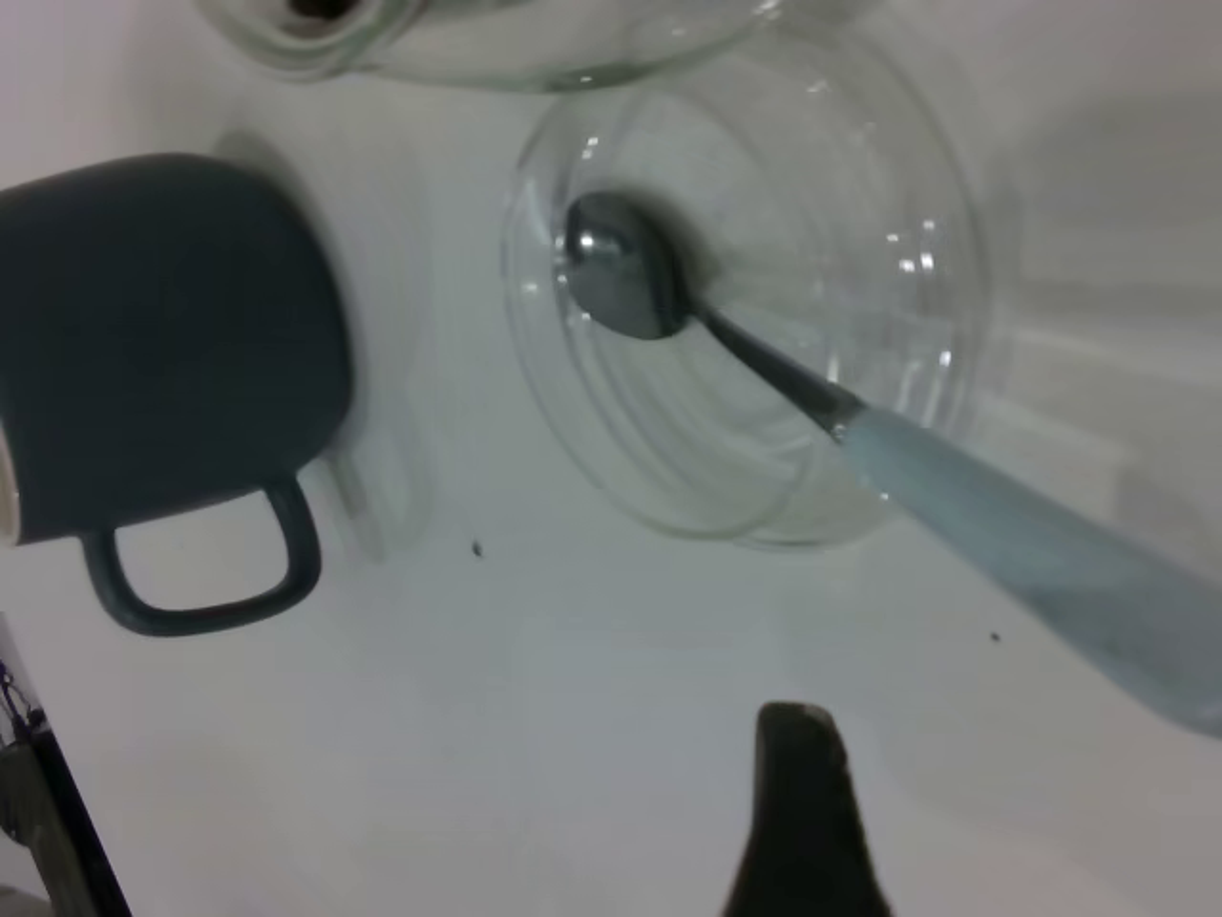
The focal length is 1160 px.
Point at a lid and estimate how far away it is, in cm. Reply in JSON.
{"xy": [799, 167], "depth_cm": 18.1}
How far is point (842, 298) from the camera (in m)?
0.183
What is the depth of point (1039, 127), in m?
0.151
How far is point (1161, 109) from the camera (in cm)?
13.9
